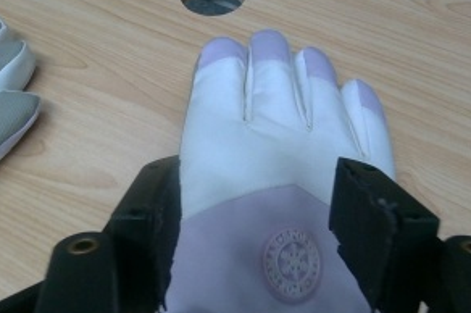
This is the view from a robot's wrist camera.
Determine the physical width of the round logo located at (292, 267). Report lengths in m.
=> 0.023 m
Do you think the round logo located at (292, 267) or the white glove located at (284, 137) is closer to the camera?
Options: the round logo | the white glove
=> the round logo
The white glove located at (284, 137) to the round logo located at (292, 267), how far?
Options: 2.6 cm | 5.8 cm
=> 5.8 cm
